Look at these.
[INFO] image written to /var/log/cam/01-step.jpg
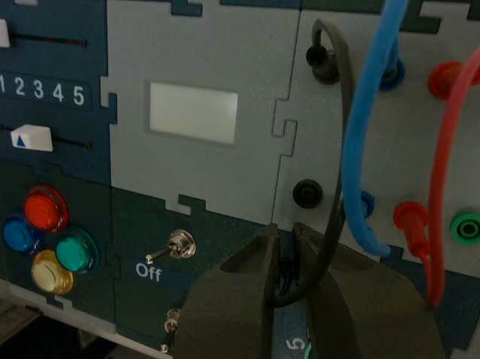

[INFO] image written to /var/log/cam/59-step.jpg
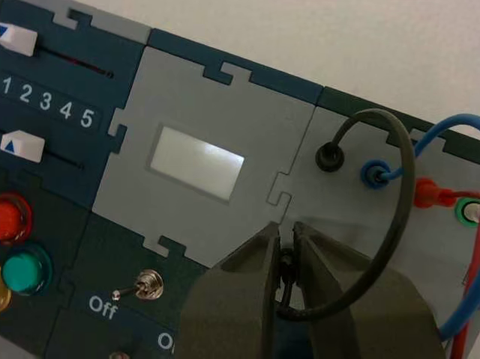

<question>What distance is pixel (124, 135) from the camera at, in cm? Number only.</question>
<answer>18.1</answer>
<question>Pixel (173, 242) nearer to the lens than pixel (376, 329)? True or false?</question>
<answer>False.</answer>
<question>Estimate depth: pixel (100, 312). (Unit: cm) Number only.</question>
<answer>19.0</answer>
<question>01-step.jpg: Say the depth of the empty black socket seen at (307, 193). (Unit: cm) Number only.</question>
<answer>14.5</answer>
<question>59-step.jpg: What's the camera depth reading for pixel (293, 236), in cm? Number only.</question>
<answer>13.6</answer>
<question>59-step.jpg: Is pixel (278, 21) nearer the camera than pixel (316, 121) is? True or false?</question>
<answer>False.</answer>
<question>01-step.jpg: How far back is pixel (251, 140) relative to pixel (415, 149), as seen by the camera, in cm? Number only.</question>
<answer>2.7</answer>
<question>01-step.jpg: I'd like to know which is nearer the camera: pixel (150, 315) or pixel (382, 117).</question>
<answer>pixel (382, 117)</answer>
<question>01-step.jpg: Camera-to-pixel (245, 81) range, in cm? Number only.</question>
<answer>14.5</answer>
